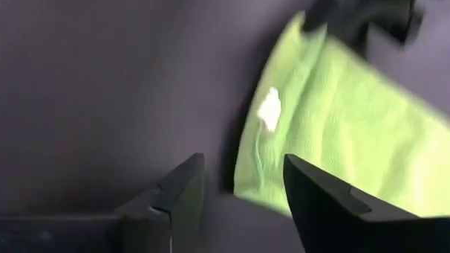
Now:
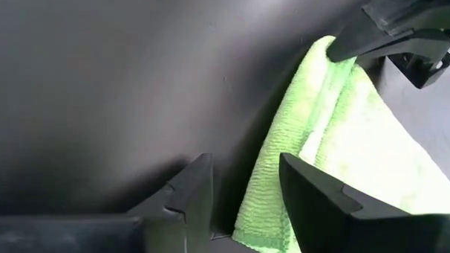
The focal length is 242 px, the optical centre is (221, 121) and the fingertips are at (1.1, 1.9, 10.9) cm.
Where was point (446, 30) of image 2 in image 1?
out of view
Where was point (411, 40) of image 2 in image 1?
[372, 2]
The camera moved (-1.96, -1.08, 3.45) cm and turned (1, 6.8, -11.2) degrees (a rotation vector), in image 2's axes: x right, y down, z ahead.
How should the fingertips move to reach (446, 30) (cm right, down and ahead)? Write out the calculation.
Match in image 1: out of view, so can't triangulate
Depth ~ 17.4 cm
Right of the camera ~ 16.4 cm
Down from the camera ~ -6.5 cm
Offset = (right, down, depth) - fingertips = (16.4, -6.5, 17.4) - (1.1, 1.9, 10.9) = (15.3, -8.4, 6.5) cm
If I closed now, would that point be between the fingertips? no
